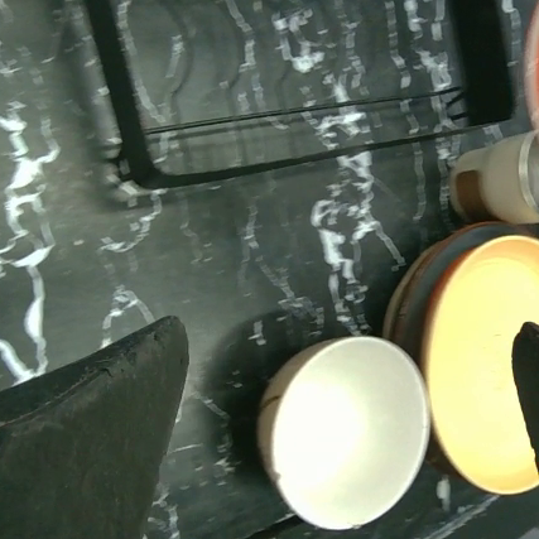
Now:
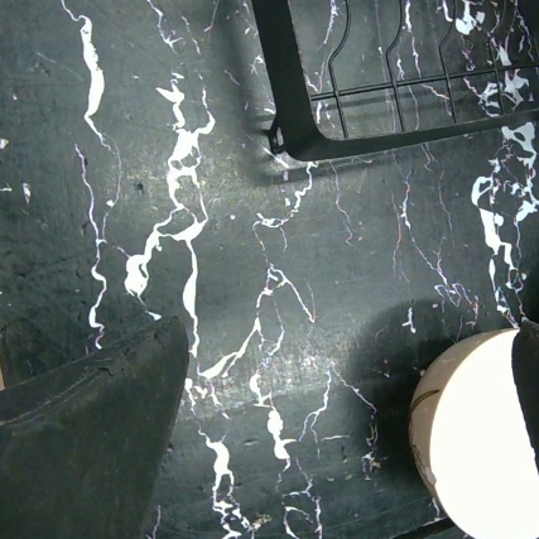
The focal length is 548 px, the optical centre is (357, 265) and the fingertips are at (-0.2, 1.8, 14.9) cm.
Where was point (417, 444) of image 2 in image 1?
[263, 447]
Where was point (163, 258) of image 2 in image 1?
[3, 284]
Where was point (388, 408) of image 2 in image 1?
[240, 416]
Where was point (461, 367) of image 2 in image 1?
[300, 374]
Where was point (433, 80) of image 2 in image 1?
[274, 114]
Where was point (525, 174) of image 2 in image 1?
[360, 198]
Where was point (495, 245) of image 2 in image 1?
[335, 262]
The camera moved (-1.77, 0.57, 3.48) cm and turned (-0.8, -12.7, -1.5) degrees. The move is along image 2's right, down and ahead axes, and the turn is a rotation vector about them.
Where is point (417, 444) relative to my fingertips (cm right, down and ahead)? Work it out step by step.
In image 1: (263, 447)
Lens distortion: small
Without the rotation = (263, 447) rotated by (0.8, 12.7, 1.5) degrees = (381, 435)
Disparity in x = 381 - 417 = -36 px
Pixels from centre = 381 - 357 = 24 px
Depth = (focal length * move right - pixels from centre * move ahead) / disparity = (548 * (-1.77) - 24 * 3.48) / (-36) = (-969.96 - 83.52) / (-36) = -1053.48 / (-36) = 29.3 cm
Right of the camera = (x - centre x) * depth / focal length = (417 - 357) * 29.3 / 548 = 3.2 cm
Down from the camera = (y - centre y) * depth / focal length = (444 - 265) * 29.3 / 548 = 9.6 cm
From the fingertips = (right, down, depth) - fingertips = (3.2, 9.6, 29.3) - (-0.2, 1.8, 14.9) = (3.4, 7.8, 14.4) cm
Would the fingertips close on that exact spot? no
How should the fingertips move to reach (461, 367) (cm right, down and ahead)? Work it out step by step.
In image 1: (300, 374)
Lens distortion: small
Without the rotation = (300, 374) rotated by (0.8, 12.7, 1.5) degrees = (419, 366)
Disparity in x = 419 - 461 = -42 px
Pixels from centre = 419 - 357 = 62 px
Depth = (focal length * move right - pixels from centre * move ahead) / disparity = (548 * (-1.77) - 62 * 3.48) / (-42) = (-969.96 - 215.76) / (-42) = -1185.72 / (-42) = 28.2 cm
Right of the camera = (x - centre x) * depth / focal length = (461 - 357) * 28.2 / 548 = 5.4 cm
Down from the camera = (y - centre y) * depth / focal length = (367 - 265) * 28.2 / 548 = 5.2 cm
From the fingertips = (right, down, depth) - fingertips = (5.4, 5.2, 28.2) - (-0.2, 1.8, 14.9) = (5.6, 3.4, 13.3) cm
Would the fingertips close on that exact spot? no
